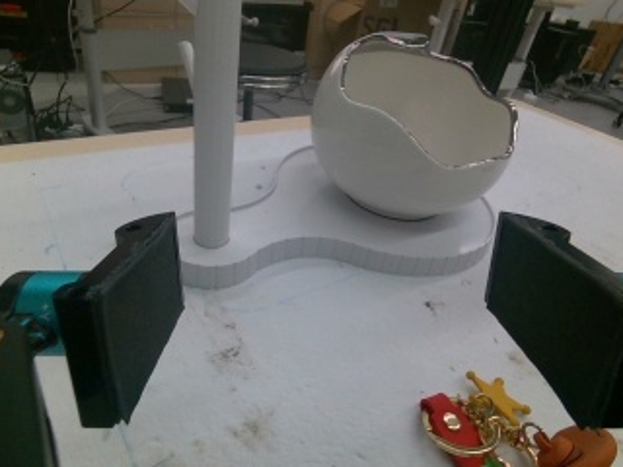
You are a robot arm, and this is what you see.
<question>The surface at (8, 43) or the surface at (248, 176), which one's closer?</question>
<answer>The surface at (248, 176) is nearer.</answer>
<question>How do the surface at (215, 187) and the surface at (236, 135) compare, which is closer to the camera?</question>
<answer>The surface at (215, 187) sits closer.</answer>
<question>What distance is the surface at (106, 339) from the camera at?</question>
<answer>Depth: 6.8 cm.</answer>
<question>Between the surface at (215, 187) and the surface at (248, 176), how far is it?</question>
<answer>Roughly 11.9 cm.</answer>
